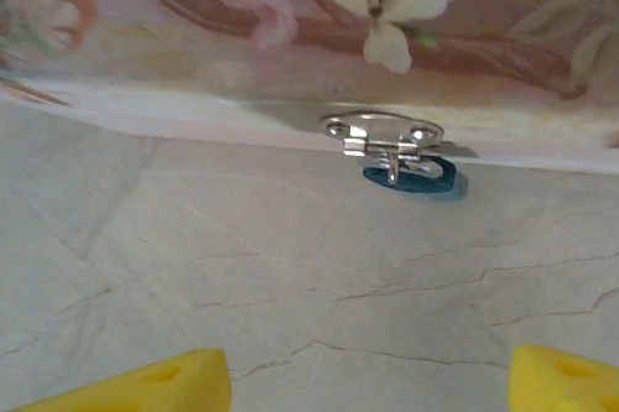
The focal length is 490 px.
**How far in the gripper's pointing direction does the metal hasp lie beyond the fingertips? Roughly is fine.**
0.02 m

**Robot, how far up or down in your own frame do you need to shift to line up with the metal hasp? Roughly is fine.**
up 0.04 m

